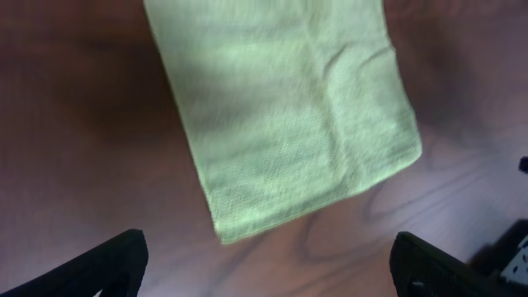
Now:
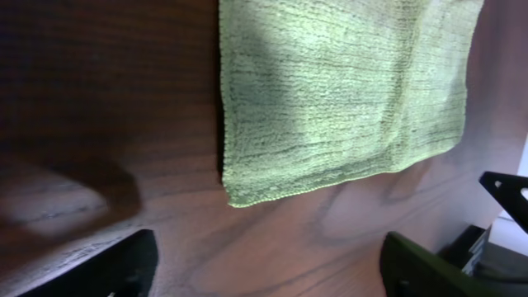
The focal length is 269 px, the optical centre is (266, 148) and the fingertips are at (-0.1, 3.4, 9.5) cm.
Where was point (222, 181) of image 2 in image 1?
[214, 232]
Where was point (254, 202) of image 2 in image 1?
[238, 239]
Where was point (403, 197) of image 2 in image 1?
[389, 211]
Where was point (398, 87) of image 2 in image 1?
[331, 138]
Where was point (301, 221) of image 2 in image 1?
[286, 247]
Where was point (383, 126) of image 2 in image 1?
[331, 167]
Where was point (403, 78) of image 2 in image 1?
[332, 132]
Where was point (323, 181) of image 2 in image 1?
[289, 217]
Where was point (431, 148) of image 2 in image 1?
[391, 167]
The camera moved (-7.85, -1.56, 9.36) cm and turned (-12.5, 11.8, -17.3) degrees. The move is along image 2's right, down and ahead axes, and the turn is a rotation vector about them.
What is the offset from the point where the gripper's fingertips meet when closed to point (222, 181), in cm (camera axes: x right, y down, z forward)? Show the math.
Same point in image 1: (214, 232)
Lens distortion: small
Without the rotation = (214, 232) rotated by (12.5, -11.8, 17.3) degrees = (142, 147)
Parallax in x = 142 - 222 = -80 px
Pixels from centre = 142 - 266 = -124 px
Depth = (focal length × move right - pixels from centre × move ahead) / parallax = (269 × (-7.85) - (-124) × 9.36) / (-80) = (-2111.65 - (-1160.64)) / (-80) = -951.01 / (-80) = 11.9 cm
Right of the camera = (x - centre x) × depth / focal length = (222 - 266) × 11.9 / 269 = -1.9 cm
Down from the camera = (y - centre y) × depth / focal length = (181 - 148) × 11.9 / 269 = 1.5 cm
From the fingertips = (right, down, depth) - fingertips = (-1.9, 1.5, 11.9) - (-0.1, 3.4, 9.5) = (-1.8, -1.9, 2.4) cm
Would closing now pinch that exact spot? no
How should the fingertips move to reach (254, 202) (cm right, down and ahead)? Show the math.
Same point in image 1: (238, 239)
Lens distortion: small
Without the rotation = (238, 239) rotated by (12.5, -11.8, 17.3) degrees = (165, 160)
Parallax in x = 165 - 254 = -89 px
Pixels from centre = 165 - 266 = -101 px
Depth = (focal length × move right - pixels from centre × move ahead) / parallax = (269 × (-7.85) - (-101) × 9.36) / (-89) = (-2111.65 - (-945.36)) / (-89) = -1166.29 / (-89) = 13.1 cm
Right of the camera = (x - centre x) × depth / focal length = (254 - 266) × 13.1 / 269 = -0.6 cm
Down from the camera = (y - centre y) × depth / focal length = (202 - 148) × 13.1 / 269 = 2.6 cm
From the fingertips = (right, down, depth) - fingertips = (-0.6, 2.6, 13.1) - (-0.1, 3.4, 9.5) = (-0.5, -0.8, 3.6) cm
Would closing now pinch that exact spot? no
